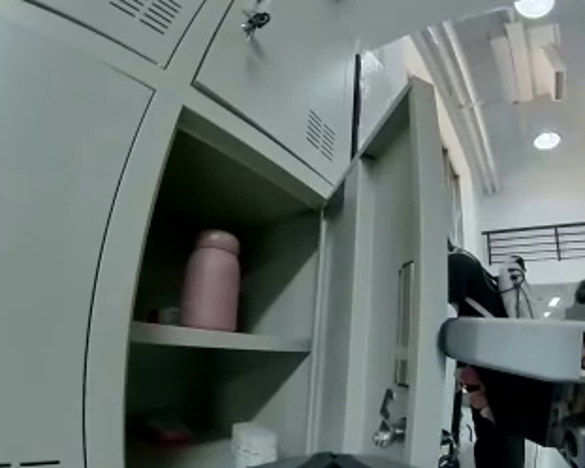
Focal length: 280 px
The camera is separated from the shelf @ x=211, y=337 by 31.1 cm.
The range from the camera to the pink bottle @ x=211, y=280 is 36.8 cm.
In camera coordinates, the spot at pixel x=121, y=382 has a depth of 18.8 cm.
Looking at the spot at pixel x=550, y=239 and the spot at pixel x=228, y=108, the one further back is the spot at pixel x=550, y=239.
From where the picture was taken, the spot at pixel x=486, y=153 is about 520.4 cm away.
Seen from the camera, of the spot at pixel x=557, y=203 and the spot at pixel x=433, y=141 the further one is the spot at pixel x=557, y=203.
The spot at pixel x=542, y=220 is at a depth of 478.5 cm.
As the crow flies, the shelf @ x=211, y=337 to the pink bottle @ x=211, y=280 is 8.1 cm.
